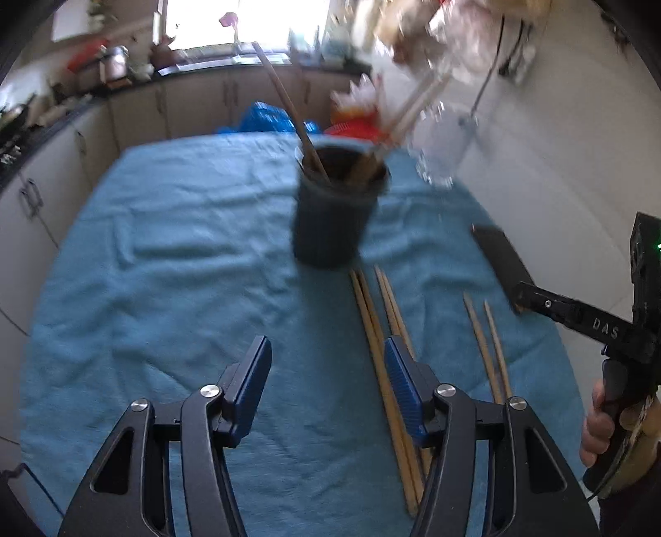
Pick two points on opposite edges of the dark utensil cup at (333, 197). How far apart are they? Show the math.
Real size ≈ 12.4 cm
Edge pixels: (305, 263), (354, 149)
Size in pixels = √((354 - 305)² + (263 - 149)²) = 124 px
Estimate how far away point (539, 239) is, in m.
0.401
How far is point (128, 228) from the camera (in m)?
0.242
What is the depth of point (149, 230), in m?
0.247
